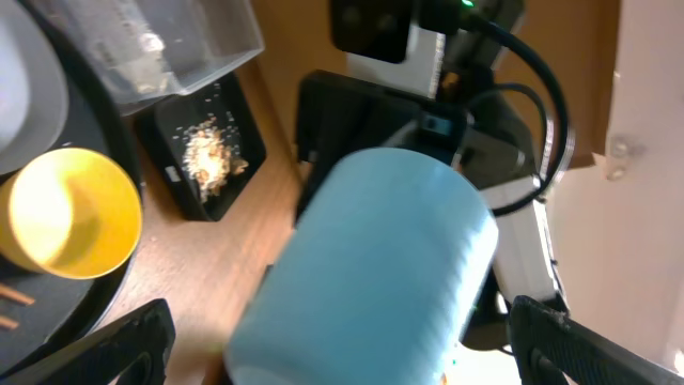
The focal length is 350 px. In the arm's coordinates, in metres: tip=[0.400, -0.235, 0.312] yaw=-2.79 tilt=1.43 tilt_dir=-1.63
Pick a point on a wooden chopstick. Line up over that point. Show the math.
Wooden chopstick: at (15, 294)
Spot straight below the gripper: (339, 316)
Error right in the picture ≈ 0.083 m, ignoring height (the point only appears left of the landing spot because of the viewpoint)
Error up in the picture ≈ 0.080 m
Picture right, in the arm's axes = (cos(yaw), sin(yaw)) = (cos(-2.79), sin(-2.79)) = (-0.939, -0.344)
Picture up, in the arm's axes = (-sin(yaw), cos(yaw)) = (0.344, -0.939)
Move = error right * picture right + error up * picture up = 0.083 * (-0.939, -0.344) + 0.080 * (0.344, -0.939) = (-0.050, -0.104) m
Goal = tip + move = (0.400, -0.235) + (-0.050, -0.104) = (0.350, -0.339) m
Distance to move = sqrt((-0.050)^2 + (-0.104)^2) = 0.115 m
Lined up before the move (within 0.02 m)? 0.115 >= 0.02, so no
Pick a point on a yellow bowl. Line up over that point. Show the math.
Yellow bowl: at (70, 199)
Spot straight below the gripper: (339, 316)
Error right in the picture ≈ 0.077 m, ignoring height (the point only appears left of the landing spot because of the viewpoint)
Error up in the picture ≈ 0.177 m
Picture right, in the arm's axes = (cos(yaw), sin(yaw)) = (cos(-2.79), sin(-2.79)) = (-0.939, -0.344)
Picture up, in the arm's axes = (-sin(yaw), cos(yaw)) = (0.344, -0.939)
Move = error right * picture right + error up * picture up = 0.077 * (-0.939, -0.344) + 0.177 * (0.344, -0.939) = (-0.011, -0.193) m
Goal = tip + move = (0.400, -0.235) + (-0.011, -0.193) = (0.389, -0.428) m
Distance to move = sqrt((-0.011)^2 + (-0.193)^2) = 0.193 m
Lined up before the move (within 0.02 m)? 0.193 >= 0.02, so no
